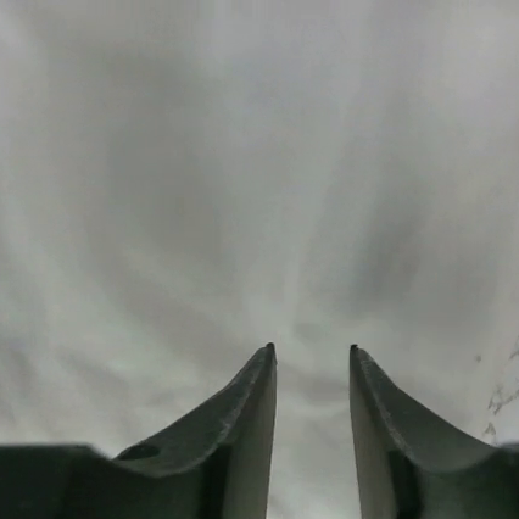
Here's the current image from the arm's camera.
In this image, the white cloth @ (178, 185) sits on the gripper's left.
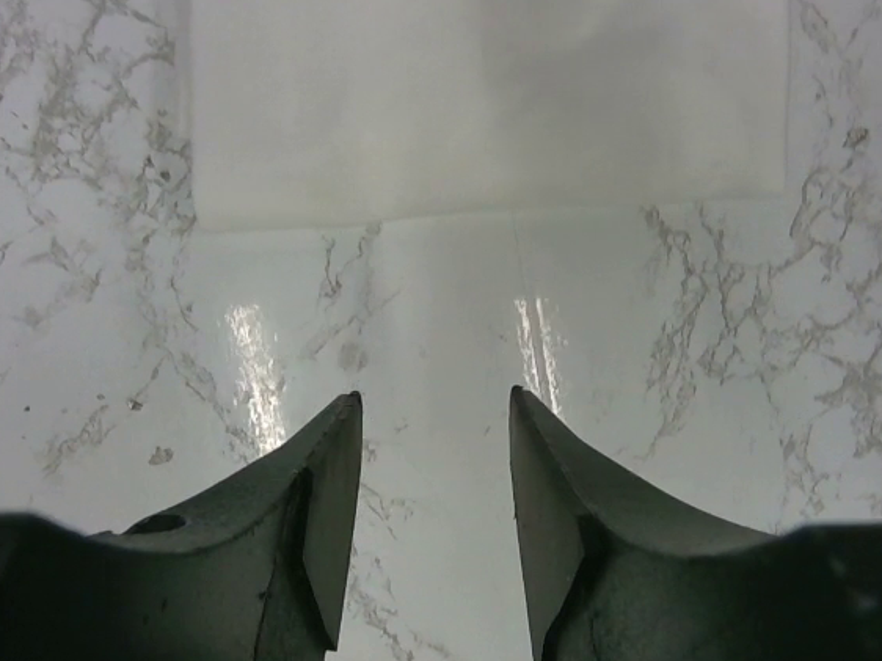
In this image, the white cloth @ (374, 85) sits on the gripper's left.
